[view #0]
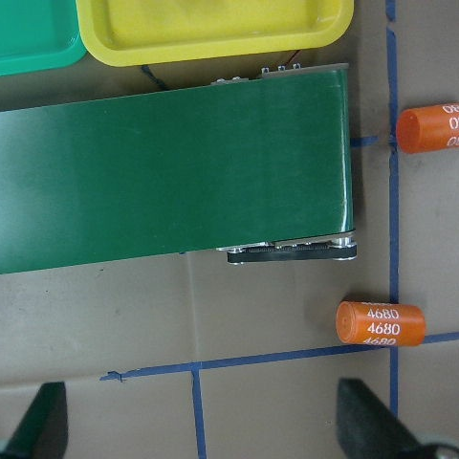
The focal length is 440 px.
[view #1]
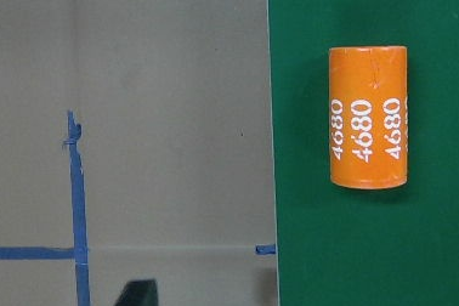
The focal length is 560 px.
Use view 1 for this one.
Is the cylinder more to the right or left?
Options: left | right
right
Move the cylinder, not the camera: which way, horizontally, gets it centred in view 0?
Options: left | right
left
